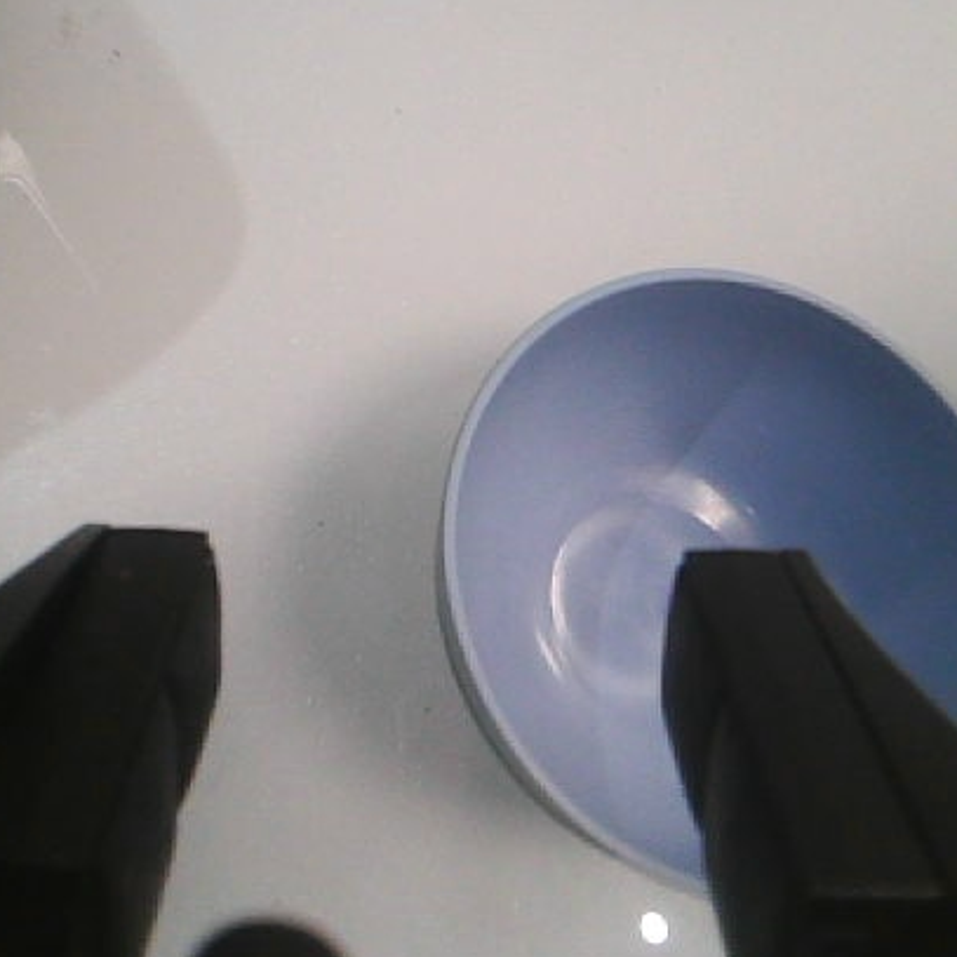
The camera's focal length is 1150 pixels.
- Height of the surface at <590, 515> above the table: 2.4 cm
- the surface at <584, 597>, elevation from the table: 2.5 cm
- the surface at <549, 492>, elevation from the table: 3.2 cm
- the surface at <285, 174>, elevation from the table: 0.0 cm
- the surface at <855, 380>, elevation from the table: 4.9 cm
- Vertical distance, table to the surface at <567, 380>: 5.1 cm
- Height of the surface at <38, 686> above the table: 22.2 cm
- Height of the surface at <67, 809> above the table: 23.2 cm
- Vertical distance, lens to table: 31.4 cm
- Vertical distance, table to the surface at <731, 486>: 1.9 cm
